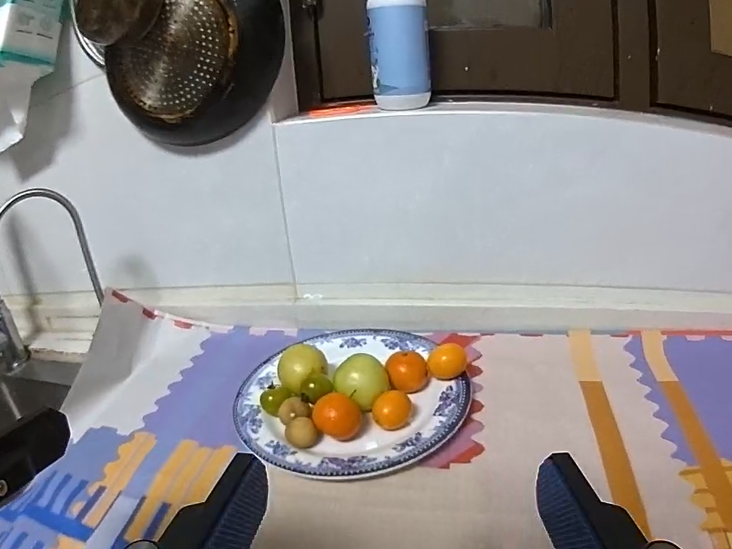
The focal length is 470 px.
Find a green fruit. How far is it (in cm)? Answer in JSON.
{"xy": [301, 359], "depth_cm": 41.7}
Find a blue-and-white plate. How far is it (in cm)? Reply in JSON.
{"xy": [443, 404], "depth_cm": 40.4}
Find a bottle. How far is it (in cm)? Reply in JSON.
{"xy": [397, 16], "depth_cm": 36.8}
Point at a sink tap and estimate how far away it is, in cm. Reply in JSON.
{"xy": [4, 342], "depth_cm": 51.8}
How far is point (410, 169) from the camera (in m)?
0.45
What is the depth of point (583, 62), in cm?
41.7
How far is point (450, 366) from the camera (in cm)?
41.9
